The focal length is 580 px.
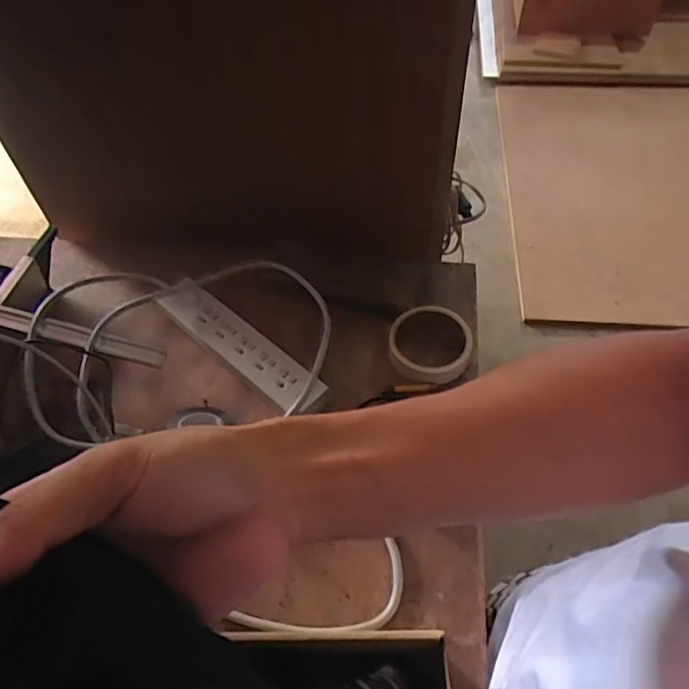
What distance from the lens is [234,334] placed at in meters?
0.653

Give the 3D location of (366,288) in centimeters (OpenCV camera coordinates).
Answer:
(2.5, -6.4, 66.8)

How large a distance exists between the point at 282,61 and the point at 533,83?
226.1 cm

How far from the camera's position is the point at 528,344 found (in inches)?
67.56

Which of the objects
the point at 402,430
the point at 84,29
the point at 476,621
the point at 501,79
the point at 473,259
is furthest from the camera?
the point at 501,79

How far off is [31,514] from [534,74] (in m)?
2.838

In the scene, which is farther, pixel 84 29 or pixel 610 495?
pixel 84 29

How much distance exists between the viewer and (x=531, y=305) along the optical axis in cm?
180.8

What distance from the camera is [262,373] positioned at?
615 millimetres

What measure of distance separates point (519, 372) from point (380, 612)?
0.950 feet

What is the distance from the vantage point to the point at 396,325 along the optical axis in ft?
2.123

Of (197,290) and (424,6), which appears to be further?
(197,290)

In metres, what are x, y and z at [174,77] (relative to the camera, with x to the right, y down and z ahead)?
(-0.203, -0.317, 0.694)

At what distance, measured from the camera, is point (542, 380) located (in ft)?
0.980

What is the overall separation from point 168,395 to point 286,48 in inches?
15.63

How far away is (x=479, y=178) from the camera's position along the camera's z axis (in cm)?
227.2

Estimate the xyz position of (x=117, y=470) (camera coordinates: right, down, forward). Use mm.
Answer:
(-80, 45, 206)

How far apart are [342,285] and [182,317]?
186mm

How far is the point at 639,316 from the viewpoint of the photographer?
1823 mm

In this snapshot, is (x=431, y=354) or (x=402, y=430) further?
(x=431, y=354)

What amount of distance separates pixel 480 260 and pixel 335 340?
4.244ft

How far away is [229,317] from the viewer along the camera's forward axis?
26.31 inches

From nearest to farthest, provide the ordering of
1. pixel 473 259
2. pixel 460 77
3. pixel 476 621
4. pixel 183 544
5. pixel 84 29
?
pixel 183 544 < pixel 476 621 < pixel 84 29 < pixel 460 77 < pixel 473 259
